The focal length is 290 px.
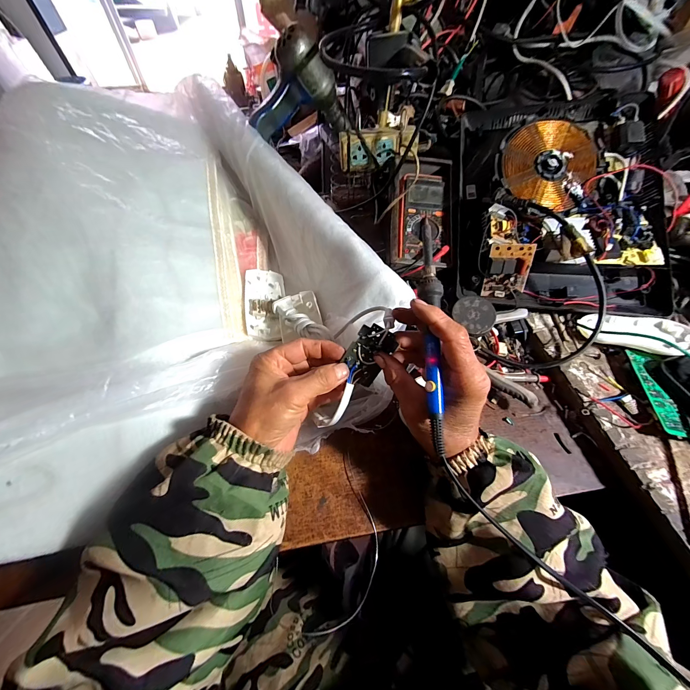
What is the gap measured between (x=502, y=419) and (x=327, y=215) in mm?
339

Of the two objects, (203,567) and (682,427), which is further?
(682,427)

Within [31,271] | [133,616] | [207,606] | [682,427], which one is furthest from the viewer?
[682,427]

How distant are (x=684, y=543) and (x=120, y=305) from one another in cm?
60.0

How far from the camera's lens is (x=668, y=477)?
0.31 meters

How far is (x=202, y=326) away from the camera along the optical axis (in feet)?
1.09

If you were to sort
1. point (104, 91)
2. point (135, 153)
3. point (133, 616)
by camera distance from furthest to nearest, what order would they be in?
1. point (104, 91)
2. point (135, 153)
3. point (133, 616)

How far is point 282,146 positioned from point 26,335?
74.13 inches

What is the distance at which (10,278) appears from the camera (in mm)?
281

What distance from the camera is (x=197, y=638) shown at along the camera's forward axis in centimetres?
20.5

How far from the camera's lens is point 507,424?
1.207 ft

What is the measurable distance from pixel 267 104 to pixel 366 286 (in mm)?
333

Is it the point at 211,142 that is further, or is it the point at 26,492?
the point at 211,142

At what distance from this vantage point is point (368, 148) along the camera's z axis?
49.6cm

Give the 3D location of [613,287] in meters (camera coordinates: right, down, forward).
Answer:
(0.397, -0.085, 0.431)

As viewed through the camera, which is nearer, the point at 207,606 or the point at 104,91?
the point at 207,606

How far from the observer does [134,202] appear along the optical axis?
0.36m

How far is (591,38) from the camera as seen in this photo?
0.59m

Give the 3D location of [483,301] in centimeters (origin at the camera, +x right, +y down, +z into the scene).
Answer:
(19.2, -6.0, 40.4)

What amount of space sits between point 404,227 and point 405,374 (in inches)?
12.37

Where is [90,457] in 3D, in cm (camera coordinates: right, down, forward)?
(-21.5, 9.5, 24.6)

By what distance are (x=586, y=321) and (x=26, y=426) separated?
2.114 feet

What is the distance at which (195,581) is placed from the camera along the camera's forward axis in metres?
0.20
